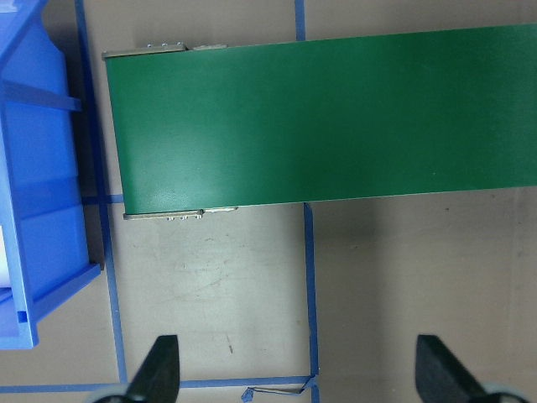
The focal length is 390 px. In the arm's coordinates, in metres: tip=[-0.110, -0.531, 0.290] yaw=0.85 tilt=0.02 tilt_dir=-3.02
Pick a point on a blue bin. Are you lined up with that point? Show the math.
Blue bin: at (45, 268)
Where the gripper would land: (287, 226)
Offset right in the image ≈ -0.235 m
Offset up in the image ≈ -0.020 m
Image right, in the arm's axes = (cos(yaw), sin(yaw)) = (cos(0.85), sin(0.85)) = (0.660, 0.751)
Image up, in the arm's axes = (-sin(yaw), cos(yaw)) = (-0.751, 0.660)
Move = offset right × image right + offset up × image up = -0.235 × (0.660, 0.751) + (-0.020) × (-0.751, 0.660) = (-0.140, -0.190) m
New position = tip + move = (-0.110, -0.531) + (-0.140, -0.190) = (-0.250, -0.721) m
Distance to move = √((-0.140)² + (-0.190)²) = 0.236 m
Lined up (within 0.02 m)? 0.236 ≥ 0.02, so no
